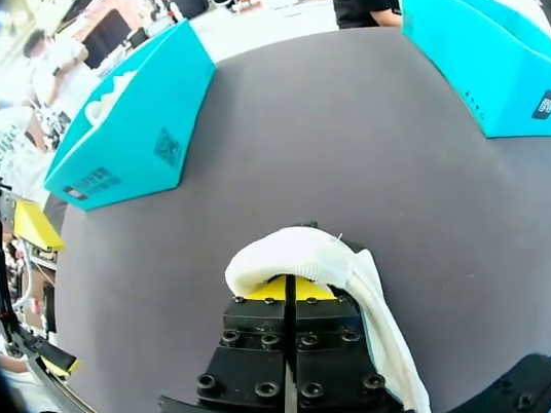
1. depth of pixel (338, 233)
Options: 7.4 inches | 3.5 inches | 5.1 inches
7.4 inches
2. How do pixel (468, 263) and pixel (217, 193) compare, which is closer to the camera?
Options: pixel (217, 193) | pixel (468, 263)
pixel (468, 263)
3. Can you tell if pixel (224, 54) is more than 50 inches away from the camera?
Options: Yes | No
Yes
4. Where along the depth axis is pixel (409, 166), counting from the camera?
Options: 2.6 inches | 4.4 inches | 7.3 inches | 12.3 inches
7.3 inches
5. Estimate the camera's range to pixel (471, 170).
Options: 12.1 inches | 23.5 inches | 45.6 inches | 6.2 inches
6.2 inches
